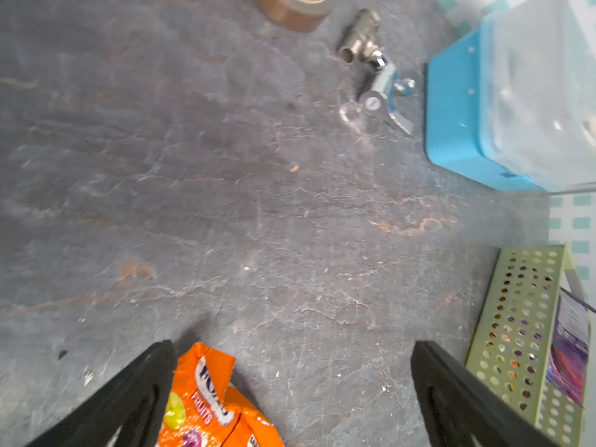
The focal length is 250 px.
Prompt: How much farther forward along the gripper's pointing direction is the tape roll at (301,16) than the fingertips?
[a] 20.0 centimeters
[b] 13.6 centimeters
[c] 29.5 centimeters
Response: a

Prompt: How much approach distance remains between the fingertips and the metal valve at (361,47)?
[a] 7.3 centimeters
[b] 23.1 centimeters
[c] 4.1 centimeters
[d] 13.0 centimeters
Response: b

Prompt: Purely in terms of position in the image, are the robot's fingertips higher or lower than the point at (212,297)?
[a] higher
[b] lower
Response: b

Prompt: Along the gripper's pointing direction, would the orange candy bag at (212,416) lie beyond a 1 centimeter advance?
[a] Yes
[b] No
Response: a

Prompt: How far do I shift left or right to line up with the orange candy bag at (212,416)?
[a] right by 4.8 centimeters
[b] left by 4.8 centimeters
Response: b

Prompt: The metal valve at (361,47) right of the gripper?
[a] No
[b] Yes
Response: b

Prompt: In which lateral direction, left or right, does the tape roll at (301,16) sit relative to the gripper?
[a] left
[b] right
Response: b

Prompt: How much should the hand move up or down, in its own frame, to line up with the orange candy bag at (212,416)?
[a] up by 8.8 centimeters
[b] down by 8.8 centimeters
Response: b

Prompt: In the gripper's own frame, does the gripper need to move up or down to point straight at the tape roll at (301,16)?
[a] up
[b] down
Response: a

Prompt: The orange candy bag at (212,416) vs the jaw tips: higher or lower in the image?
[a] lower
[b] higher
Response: a

